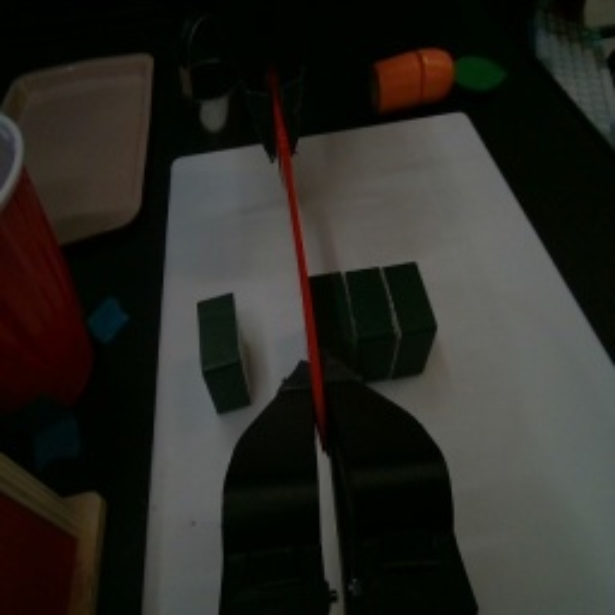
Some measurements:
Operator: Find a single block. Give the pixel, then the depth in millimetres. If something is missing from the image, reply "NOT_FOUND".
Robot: 219,349, 185 mm
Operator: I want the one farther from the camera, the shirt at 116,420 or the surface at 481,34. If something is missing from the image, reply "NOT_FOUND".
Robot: NOT_FOUND
